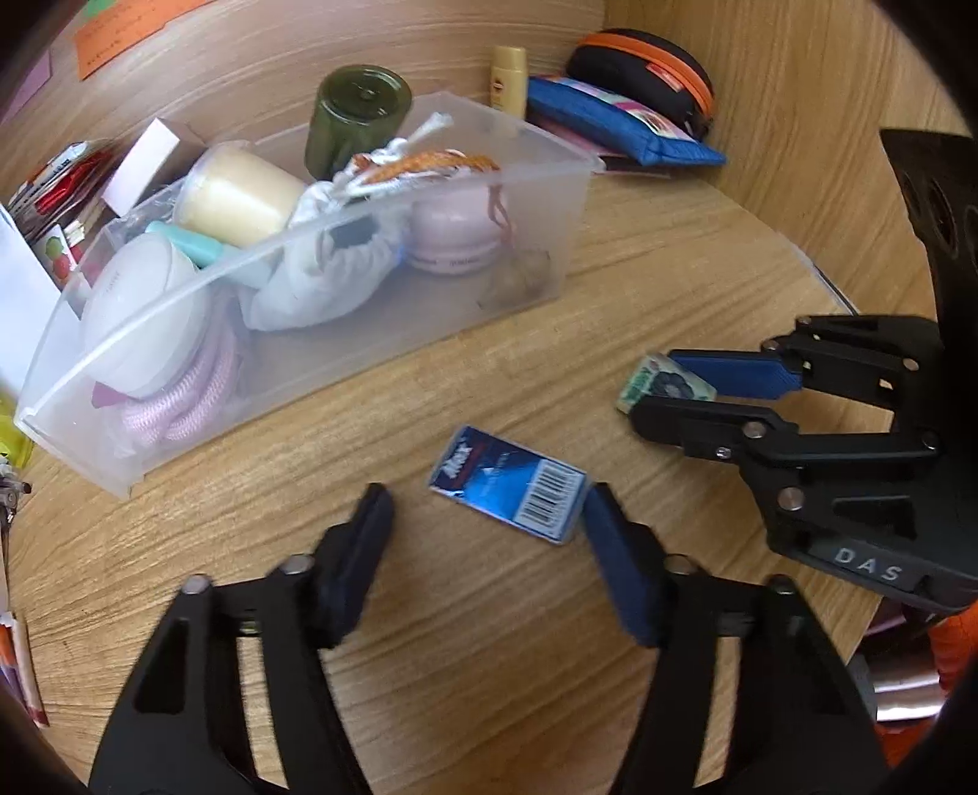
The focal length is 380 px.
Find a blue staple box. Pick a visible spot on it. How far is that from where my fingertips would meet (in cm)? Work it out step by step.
Where the fingertips would meet: at (486, 492), depth ≈ 13.1 cm
Blue staple box: at (511, 484), depth ≈ 12.4 cm
Forward = object depth − fingertip depth = 12.4 − 13.1 = -0.7 cm
Right of the fingertips ≈ 0.9 cm
Down from the fingertips ≈ -0.5 cm
Straight-line distance = √(forward² + right² + down²) = √((-0.7)² + 0.9² + (-0.5)²) = 1.2 cm
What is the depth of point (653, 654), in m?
0.092
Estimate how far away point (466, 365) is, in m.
0.156
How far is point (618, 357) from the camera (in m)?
0.159
